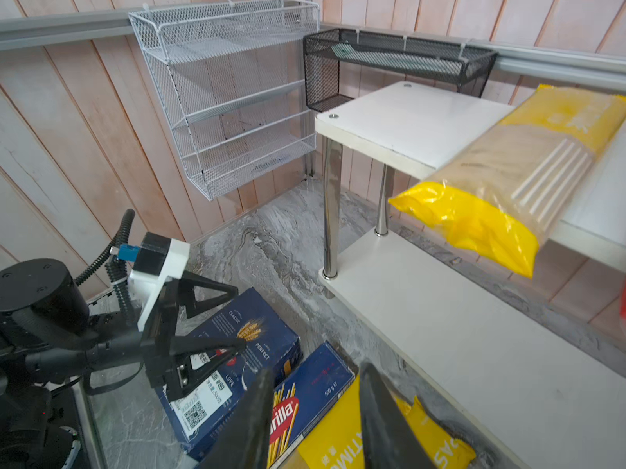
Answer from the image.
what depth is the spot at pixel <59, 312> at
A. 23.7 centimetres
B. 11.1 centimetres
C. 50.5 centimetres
A. 23.7 centimetres
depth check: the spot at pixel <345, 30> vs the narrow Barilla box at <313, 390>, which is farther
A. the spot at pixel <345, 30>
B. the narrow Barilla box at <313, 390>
A. the spot at pixel <345, 30>
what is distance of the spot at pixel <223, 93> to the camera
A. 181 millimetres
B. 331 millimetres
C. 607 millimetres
C. 607 millimetres
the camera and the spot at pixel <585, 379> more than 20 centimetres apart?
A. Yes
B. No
A. Yes
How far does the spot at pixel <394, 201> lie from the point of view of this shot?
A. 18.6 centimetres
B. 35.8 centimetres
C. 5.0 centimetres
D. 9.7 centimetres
A. 18.6 centimetres
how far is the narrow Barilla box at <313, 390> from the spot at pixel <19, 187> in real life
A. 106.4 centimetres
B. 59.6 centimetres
B. 59.6 centimetres
